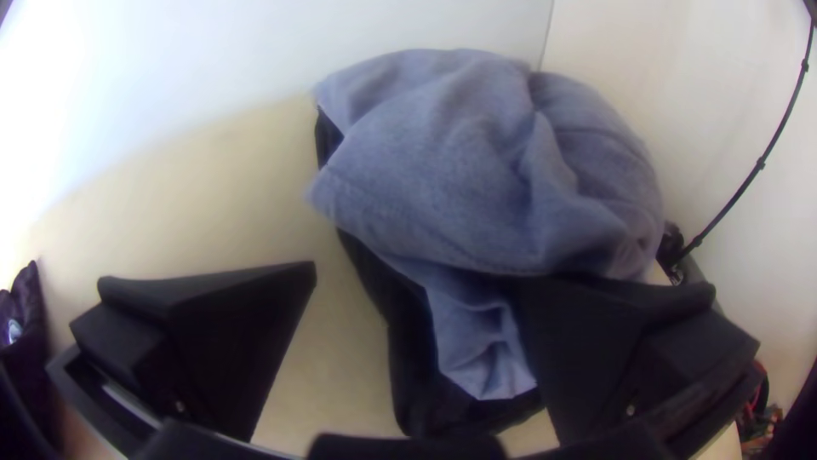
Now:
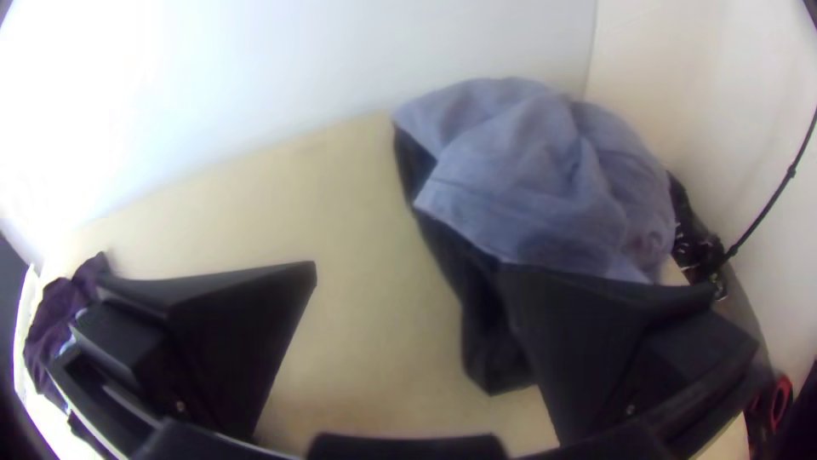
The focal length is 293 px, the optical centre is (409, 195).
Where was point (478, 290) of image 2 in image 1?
[406, 318]
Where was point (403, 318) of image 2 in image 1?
[319, 347]
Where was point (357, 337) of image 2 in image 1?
hidden
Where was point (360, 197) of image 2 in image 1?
[273, 193]
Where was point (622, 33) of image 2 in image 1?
[583, 14]
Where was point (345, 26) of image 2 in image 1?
[275, 3]
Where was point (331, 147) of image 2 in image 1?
[249, 136]
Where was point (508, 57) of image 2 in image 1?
[456, 35]
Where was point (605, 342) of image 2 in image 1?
on the gripper
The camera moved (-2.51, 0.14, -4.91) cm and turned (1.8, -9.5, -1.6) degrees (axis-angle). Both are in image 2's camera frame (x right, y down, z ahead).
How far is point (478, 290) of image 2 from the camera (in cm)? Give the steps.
Same point in image 1: (406, 318)
Lens distortion: too large to triangulate
Depth by eye ≈ 16.8 cm
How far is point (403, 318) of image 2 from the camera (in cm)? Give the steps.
Same point in image 1: (319, 347)
Lens distortion: too large to triangulate
Depth by eye ≈ 19.8 cm
